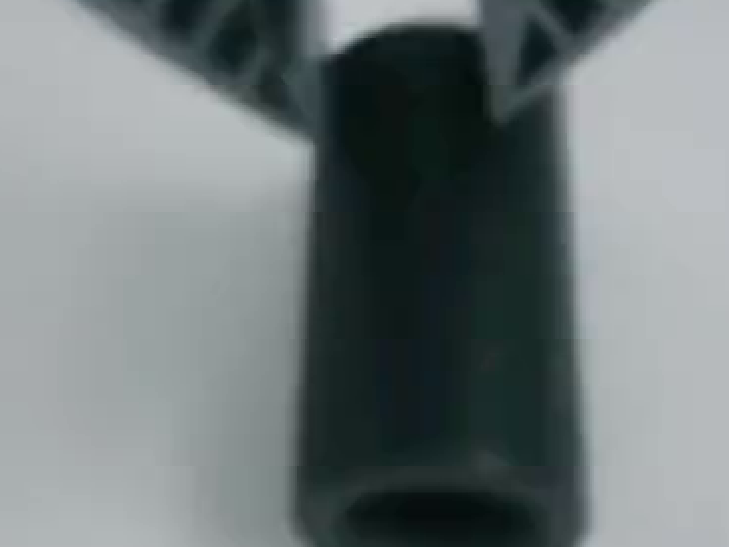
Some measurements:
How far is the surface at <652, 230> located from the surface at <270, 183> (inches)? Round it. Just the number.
3
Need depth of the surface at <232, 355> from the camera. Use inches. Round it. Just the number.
8
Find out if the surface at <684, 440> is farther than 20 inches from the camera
no
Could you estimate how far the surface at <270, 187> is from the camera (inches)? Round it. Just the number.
8
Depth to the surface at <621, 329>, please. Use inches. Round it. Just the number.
8
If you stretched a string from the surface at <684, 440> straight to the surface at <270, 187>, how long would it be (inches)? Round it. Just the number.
4
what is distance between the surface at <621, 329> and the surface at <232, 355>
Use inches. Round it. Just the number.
3
